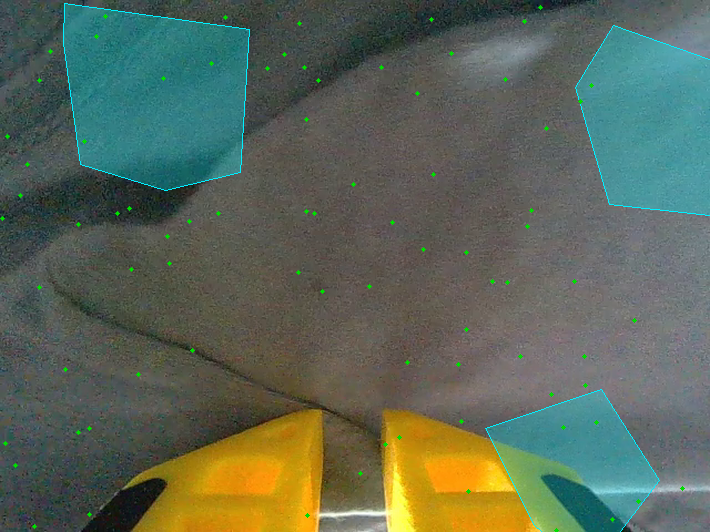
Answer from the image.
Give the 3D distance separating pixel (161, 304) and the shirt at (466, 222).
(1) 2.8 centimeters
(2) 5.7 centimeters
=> (2)
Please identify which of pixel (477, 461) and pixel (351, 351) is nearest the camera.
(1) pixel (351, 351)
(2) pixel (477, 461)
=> (2)
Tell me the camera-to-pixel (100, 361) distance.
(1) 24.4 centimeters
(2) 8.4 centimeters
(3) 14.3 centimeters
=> (2)
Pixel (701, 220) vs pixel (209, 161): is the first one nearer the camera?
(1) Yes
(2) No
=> (2)
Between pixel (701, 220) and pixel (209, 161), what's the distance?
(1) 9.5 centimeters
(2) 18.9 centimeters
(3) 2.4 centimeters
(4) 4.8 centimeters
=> (1)
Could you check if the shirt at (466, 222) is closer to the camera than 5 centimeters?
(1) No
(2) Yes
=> (1)
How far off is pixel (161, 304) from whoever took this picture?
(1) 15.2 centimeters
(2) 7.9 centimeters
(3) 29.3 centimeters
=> (2)
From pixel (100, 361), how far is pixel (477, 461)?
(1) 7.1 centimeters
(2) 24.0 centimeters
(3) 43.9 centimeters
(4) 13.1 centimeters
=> (1)
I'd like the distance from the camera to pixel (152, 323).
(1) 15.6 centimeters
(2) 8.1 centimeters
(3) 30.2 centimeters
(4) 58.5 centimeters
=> (2)
